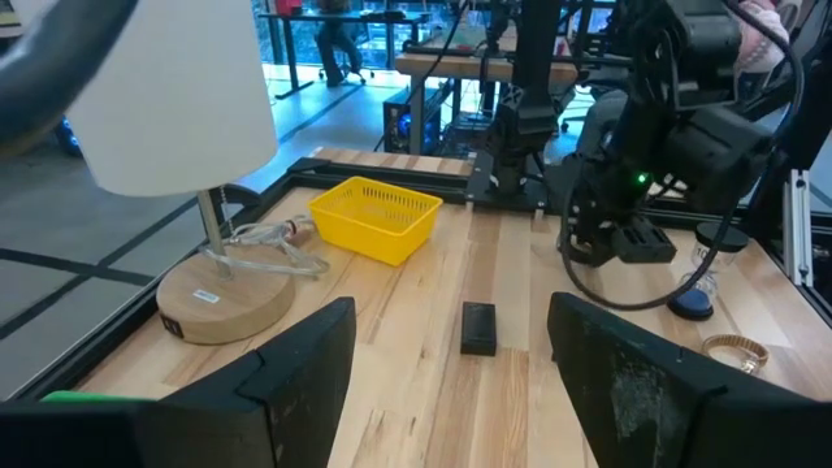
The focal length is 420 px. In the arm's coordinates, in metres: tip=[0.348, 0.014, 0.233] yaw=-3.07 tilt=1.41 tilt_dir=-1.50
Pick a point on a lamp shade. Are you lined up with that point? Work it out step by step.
Lamp shade: pixel (169, 115)
Going straight down, the gripper lands: below the image
Offset right in the image ≈ -0.198 m
Offset up in the image ≈ 0.230 m
Image right, in the arm's axes = (cos(yaw), sin(yaw)) = (cos(-3.07), sin(-3.07)) = (-0.997, -0.072)
Image up, in the arm's axes = (-sin(yaw), cos(yaw)) = (0.072, -0.997)
Move = offset right · image right + offset up · image up = -0.198 · (-0.997, -0.072) + 0.230 · (0.072, -0.997) = (0.214, -0.215) m
New position = tip + move = (0.348, 0.014) + (0.214, -0.215) = (0.562, -0.201) m
Length of the move = √(0.214² + (-0.215)²) = 0.303 m
Lined up (within 0.02 m)? 0.303 ≥ 0.02, so no
